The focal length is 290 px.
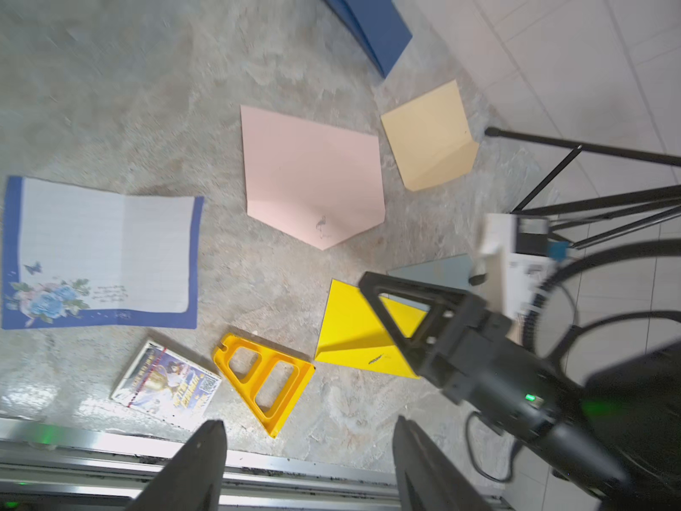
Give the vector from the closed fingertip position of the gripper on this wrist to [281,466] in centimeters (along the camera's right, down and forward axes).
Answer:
(-6.7, 20.2, 26.0)

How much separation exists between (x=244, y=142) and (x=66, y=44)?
6.72 inches

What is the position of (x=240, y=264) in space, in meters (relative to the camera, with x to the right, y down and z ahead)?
(-0.120, 0.011, 0.327)

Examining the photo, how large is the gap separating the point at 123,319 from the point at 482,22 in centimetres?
68.9

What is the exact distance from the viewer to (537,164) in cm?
74.4

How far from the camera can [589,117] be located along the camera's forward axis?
2.046 feet

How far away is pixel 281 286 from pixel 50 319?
0.741 feet

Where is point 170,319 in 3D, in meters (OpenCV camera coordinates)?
(-0.178, 0.062, 0.277)

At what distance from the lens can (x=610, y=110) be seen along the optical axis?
0.598 m

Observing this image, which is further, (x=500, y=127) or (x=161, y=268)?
(x=500, y=127)

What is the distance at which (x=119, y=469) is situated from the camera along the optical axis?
24.8cm

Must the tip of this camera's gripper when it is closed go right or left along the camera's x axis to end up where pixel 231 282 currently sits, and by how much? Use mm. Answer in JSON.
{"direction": "left", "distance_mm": 118}

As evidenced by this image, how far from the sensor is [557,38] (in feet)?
1.724

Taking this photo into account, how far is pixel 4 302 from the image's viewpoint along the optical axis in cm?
21.0

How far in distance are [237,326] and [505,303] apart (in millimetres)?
265

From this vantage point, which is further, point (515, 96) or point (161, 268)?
point (515, 96)

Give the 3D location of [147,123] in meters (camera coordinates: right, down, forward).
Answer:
(-0.198, -0.126, 0.277)

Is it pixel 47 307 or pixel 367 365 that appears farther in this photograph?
pixel 367 365

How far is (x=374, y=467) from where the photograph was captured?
44.2 cm

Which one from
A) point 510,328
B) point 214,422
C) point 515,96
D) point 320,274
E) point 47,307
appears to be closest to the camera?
point 214,422

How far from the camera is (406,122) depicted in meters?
0.490

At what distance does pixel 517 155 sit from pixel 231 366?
721 millimetres

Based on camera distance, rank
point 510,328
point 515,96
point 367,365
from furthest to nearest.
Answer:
point 515,96 > point 367,365 > point 510,328

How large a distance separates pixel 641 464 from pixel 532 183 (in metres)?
0.669

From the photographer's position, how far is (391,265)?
1.539ft

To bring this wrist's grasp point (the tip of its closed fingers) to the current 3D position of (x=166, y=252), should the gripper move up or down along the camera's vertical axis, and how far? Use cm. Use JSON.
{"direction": "up", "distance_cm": 5.7}

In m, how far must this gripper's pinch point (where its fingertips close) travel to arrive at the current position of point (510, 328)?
0.164
